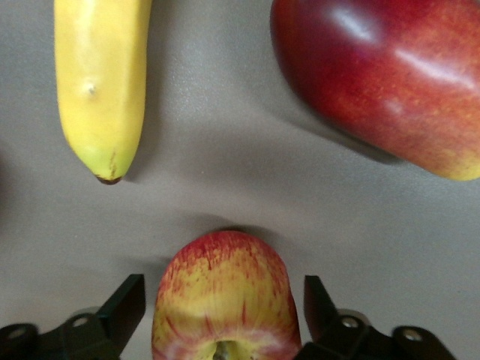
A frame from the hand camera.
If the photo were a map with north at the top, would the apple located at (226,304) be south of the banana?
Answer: yes
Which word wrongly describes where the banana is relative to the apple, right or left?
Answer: right
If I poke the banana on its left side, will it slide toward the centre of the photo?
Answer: yes
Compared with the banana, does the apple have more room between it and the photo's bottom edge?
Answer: no
